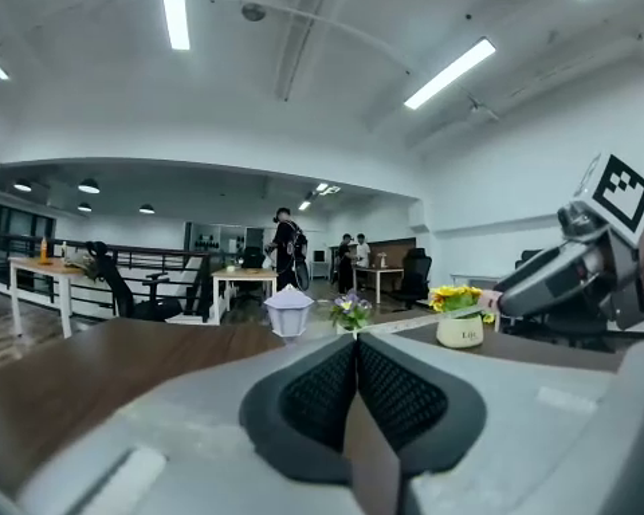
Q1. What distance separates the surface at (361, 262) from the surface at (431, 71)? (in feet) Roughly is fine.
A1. 12ft

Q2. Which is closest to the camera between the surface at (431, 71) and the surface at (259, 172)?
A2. the surface at (431, 71)

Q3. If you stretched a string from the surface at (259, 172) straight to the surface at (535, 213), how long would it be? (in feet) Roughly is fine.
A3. 12ft

